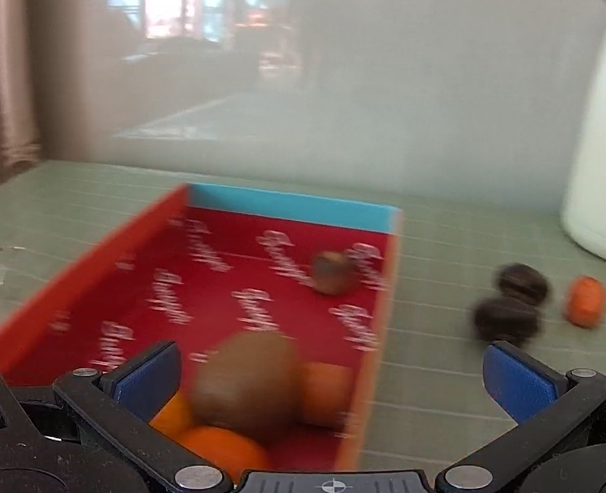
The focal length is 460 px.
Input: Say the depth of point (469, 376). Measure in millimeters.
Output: about 243 millimeters
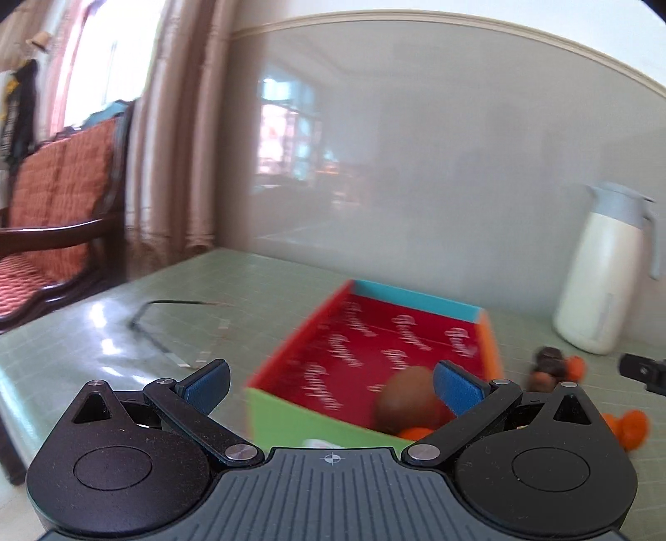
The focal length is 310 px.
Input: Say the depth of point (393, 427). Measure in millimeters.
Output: about 203 millimeters
